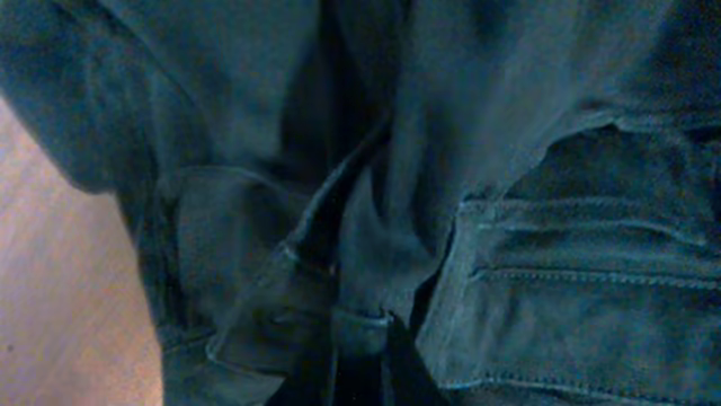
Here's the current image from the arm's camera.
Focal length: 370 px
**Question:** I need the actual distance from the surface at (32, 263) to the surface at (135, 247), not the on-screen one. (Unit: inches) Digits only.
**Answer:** 4.0

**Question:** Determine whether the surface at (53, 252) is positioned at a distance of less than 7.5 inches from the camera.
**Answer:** No.

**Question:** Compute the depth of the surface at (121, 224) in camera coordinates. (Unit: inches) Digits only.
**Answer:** 11.3

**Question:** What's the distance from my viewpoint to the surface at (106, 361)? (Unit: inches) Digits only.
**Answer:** 11.1

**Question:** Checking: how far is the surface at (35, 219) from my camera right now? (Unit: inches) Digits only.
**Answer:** 12.0

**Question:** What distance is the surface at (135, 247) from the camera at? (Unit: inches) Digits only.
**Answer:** 11.1

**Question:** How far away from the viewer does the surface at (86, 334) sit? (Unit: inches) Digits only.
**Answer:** 11.3

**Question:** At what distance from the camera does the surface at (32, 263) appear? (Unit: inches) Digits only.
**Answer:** 11.9

